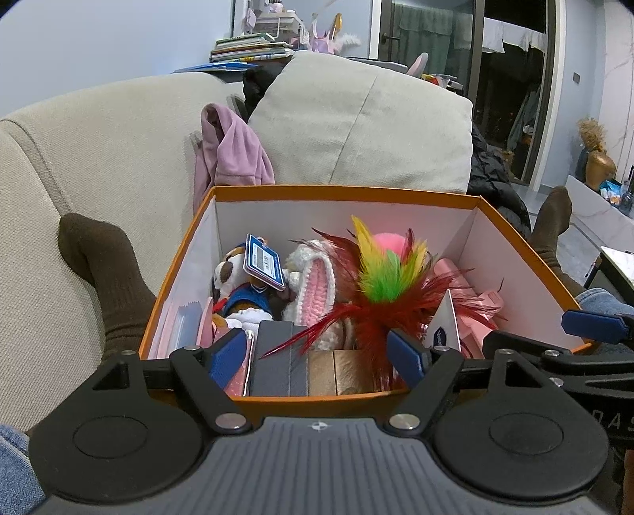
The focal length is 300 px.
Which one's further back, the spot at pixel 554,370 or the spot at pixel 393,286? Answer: the spot at pixel 393,286
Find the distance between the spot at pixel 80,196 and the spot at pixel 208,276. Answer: ~169 mm
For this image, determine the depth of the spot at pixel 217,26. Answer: ~807 mm
